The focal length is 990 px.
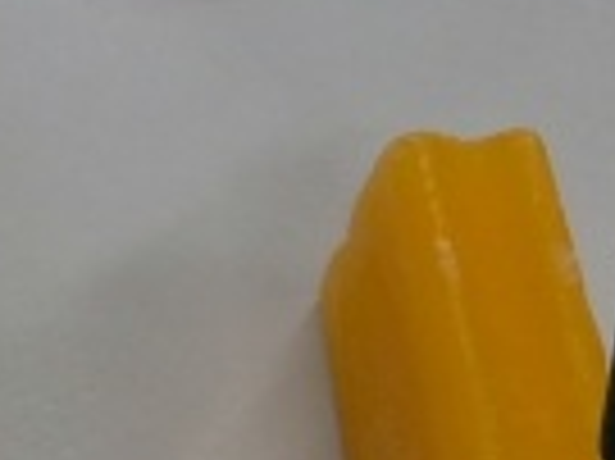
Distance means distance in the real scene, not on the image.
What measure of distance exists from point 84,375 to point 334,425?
0.186 ft

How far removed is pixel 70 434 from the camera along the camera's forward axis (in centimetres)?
20.5

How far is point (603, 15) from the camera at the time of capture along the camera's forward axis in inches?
11.86

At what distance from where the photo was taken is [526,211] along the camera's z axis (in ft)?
0.58

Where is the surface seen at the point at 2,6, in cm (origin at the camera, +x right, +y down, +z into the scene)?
(-8.0, -5.8, 25.9)

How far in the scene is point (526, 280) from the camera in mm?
171

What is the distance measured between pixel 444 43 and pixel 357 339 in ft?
0.37

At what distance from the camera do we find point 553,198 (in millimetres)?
181

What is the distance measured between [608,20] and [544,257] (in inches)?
5.92

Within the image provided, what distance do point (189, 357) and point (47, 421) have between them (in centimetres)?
3.5

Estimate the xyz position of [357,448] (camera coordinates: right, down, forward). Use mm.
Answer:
(10, 46, 205)

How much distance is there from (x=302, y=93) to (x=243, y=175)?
0.03m

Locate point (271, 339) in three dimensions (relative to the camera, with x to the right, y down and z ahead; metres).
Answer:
(-0.009, 0.025, 0.227)

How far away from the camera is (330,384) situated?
0.22 m

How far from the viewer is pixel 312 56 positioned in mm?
273

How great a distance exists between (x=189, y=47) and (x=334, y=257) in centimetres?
7.9

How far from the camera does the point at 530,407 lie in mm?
159

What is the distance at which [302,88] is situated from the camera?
266mm
